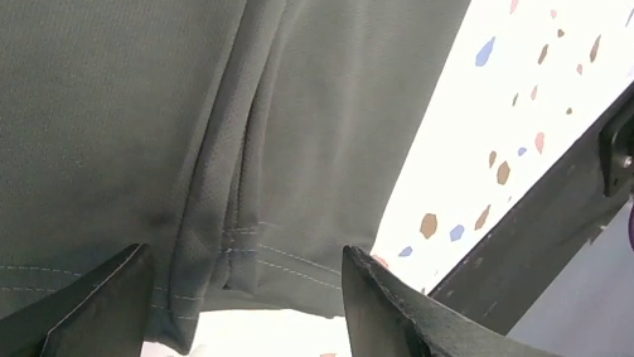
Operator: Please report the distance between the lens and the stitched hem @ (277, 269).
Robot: 0.207 meters
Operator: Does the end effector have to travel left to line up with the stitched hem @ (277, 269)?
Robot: no
